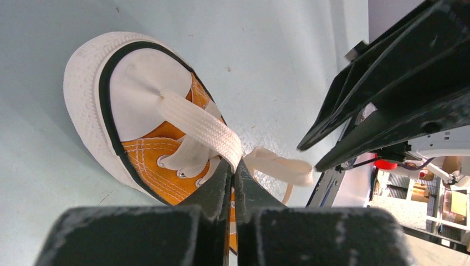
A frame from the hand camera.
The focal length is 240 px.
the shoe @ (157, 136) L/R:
Left
